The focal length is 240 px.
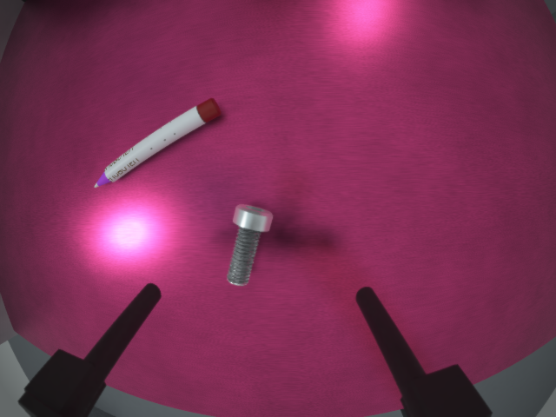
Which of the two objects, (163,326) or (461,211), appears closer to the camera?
(461,211)

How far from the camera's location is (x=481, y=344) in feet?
0.544

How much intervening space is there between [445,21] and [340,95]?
153 mm

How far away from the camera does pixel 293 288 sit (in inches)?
6.74

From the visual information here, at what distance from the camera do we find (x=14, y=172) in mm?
186

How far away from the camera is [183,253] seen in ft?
0.572

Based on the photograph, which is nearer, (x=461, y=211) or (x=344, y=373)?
(x=461, y=211)

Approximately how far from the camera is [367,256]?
0.542 ft

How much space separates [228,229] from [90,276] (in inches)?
6.52

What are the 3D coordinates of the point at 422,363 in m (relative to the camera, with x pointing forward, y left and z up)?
(0.171, -0.143, -0.153)

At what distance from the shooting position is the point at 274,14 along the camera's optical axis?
0.151m

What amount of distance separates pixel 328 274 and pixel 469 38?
26.4cm

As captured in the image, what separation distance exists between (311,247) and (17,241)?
40.2 centimetres

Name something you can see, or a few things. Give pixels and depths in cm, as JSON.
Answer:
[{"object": "marker", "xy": [160, 140], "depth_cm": 15.3}, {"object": "bolt", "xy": [247, 241], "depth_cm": 15.0}]

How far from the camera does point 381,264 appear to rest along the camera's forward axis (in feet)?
0.542

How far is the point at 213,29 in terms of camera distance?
155 millimetres

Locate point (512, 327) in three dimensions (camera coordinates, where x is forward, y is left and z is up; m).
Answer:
(0.161, -0.282, -0.142)

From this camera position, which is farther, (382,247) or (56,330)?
(56,330)
